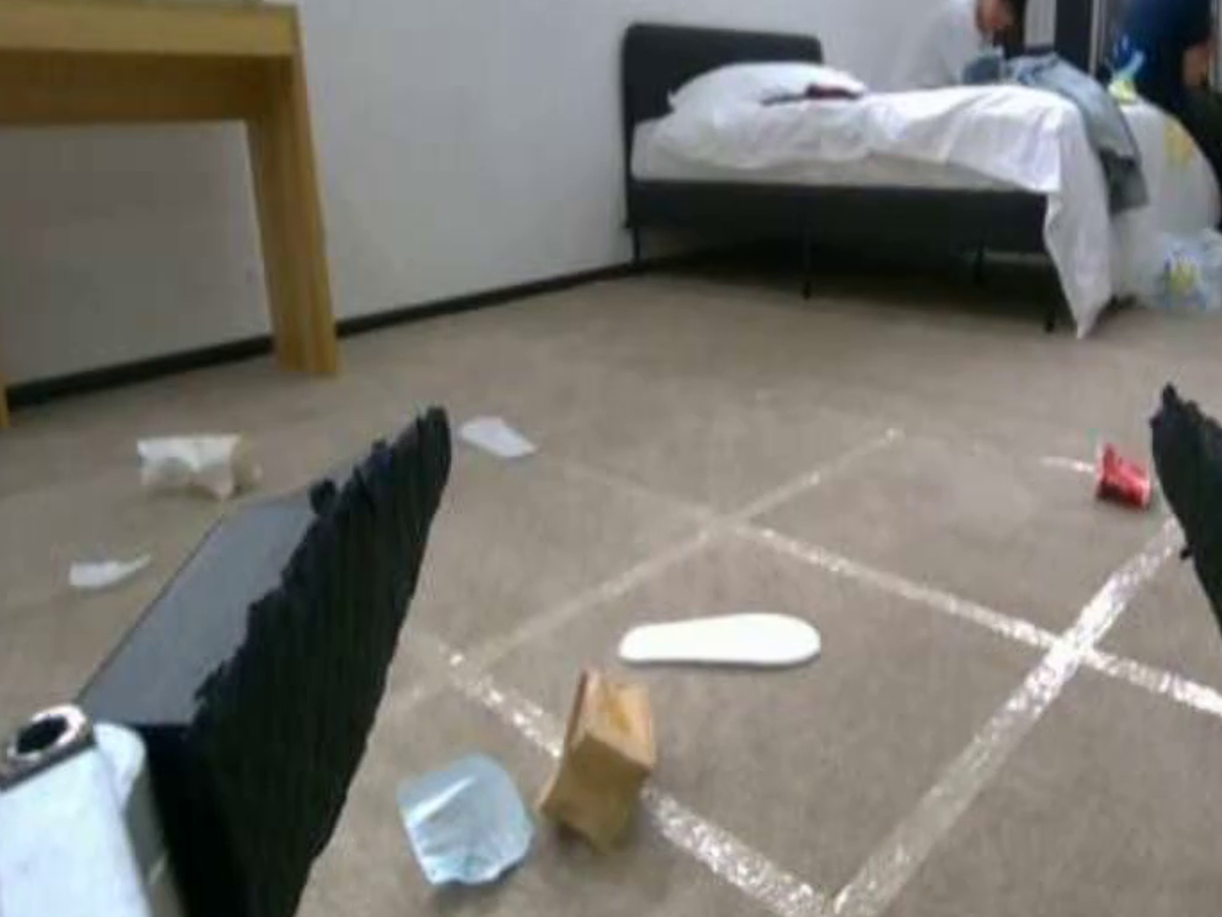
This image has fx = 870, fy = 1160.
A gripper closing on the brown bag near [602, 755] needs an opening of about 0.09 meters.
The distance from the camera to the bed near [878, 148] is 2.96 meters.
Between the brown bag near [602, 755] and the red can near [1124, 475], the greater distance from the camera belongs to the red can.
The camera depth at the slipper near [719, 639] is 1.17 meters.
